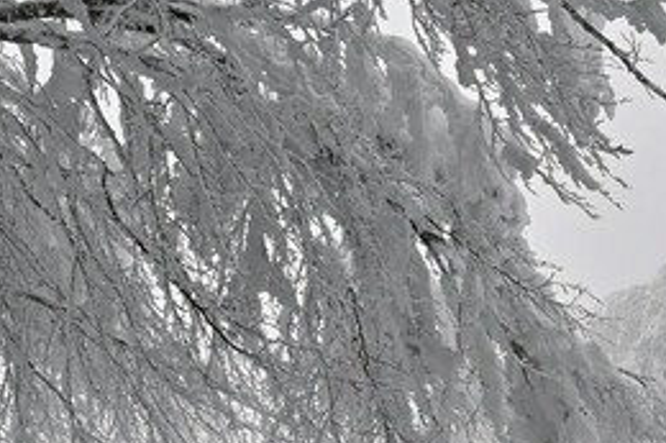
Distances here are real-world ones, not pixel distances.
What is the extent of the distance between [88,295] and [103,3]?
1253mm

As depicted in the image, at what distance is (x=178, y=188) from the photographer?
525 centimetres

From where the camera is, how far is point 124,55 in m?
4.63

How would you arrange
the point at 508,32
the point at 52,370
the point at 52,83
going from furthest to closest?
1. the point at 52,370
2. the point at 52,83
3. the point at 508,32

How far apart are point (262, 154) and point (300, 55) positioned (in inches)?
16.6

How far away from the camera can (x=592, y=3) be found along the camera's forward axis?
4314 millimetres

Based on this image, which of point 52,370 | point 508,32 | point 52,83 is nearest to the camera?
point 508,32

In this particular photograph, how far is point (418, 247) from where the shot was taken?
5.84 metres

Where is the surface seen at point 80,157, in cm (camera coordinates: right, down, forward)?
(-103, -26, 508)

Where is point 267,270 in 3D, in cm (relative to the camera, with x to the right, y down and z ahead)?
(-30, 23, 562)

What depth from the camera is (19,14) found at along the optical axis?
5.33 m

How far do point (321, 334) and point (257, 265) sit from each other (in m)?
0.44

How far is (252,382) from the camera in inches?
239

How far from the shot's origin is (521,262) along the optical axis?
271 inches

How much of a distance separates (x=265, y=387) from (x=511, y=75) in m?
2.51

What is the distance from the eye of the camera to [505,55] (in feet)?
14.2

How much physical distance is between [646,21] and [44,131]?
9.02ft

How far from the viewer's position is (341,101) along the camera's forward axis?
540 centimetres

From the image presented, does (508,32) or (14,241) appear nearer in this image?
(508,32)

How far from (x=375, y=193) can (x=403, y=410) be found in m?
1.20

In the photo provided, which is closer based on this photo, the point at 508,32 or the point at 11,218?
the point at 508,32

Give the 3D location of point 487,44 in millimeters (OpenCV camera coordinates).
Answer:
(534, -606, 4172)
